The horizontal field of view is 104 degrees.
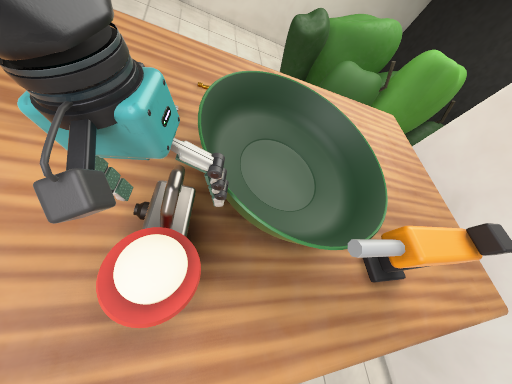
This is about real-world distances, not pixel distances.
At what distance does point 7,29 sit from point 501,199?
1.372 m

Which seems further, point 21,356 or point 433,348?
point 433,348

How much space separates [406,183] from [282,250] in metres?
0.630

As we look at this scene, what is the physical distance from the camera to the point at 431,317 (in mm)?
493

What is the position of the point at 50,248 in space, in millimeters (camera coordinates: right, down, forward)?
(-283, 78, 278)

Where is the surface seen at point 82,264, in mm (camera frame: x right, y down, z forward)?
(-243, 102, 283)

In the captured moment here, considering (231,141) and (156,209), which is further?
(231,141)

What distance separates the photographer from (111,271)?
0.620 ft

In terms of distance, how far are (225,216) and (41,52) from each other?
33.3 cm

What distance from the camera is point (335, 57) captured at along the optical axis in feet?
6.092

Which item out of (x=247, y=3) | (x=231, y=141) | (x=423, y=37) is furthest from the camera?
(x=423, y=37)

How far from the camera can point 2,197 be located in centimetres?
28.3

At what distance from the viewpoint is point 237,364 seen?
299mm

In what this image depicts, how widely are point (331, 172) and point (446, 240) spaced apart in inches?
11.04

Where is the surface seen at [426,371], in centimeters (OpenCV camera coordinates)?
(86.4, 91.0, 102.4)

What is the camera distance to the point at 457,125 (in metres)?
1.006

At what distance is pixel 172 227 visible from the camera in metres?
0.282

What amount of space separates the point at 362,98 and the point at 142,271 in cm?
207.3

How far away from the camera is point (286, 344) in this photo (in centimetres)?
33.8

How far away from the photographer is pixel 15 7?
0.082m

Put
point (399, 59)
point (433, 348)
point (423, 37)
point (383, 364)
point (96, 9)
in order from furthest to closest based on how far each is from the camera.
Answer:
point (399, 59)
point (423, 37)
point (383, 364)
point (433, 348)
point (96, 9)

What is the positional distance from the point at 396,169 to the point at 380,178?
1.273 feet

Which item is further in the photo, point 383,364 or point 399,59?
point 399,59
